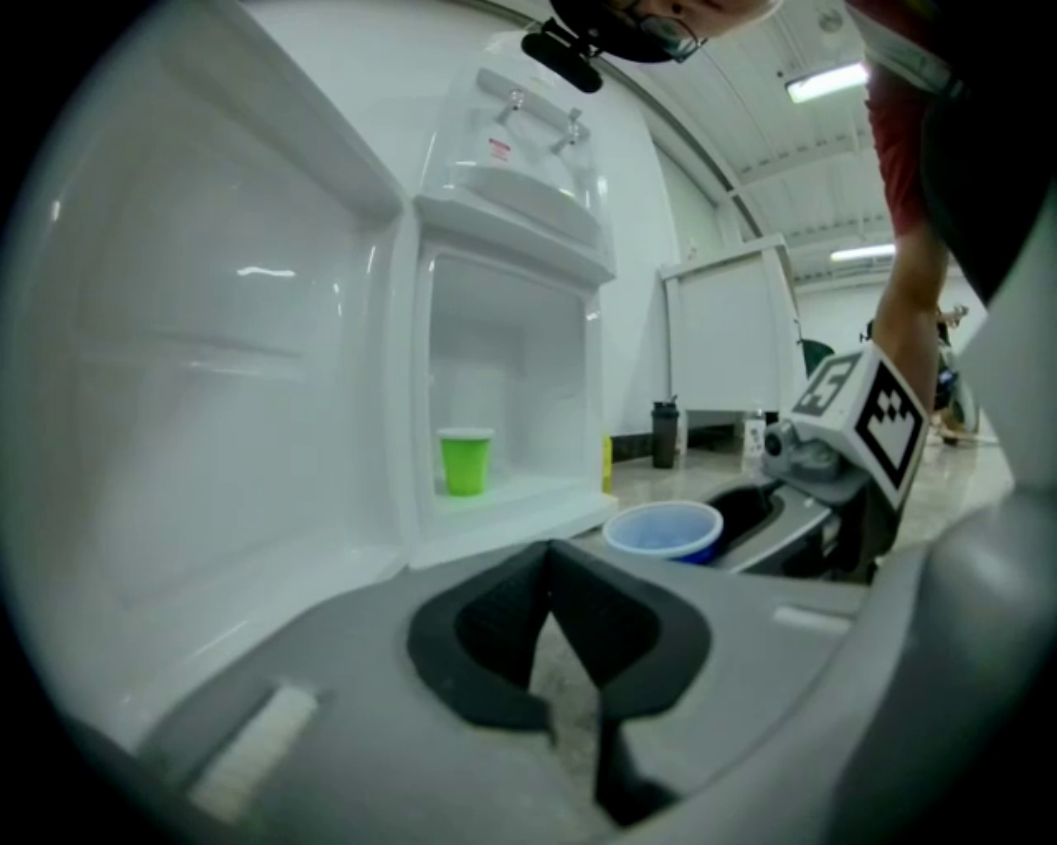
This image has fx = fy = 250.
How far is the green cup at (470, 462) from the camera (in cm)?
30.8
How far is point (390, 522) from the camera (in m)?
0.188
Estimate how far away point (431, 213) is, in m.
0.200
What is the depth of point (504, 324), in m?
0.451
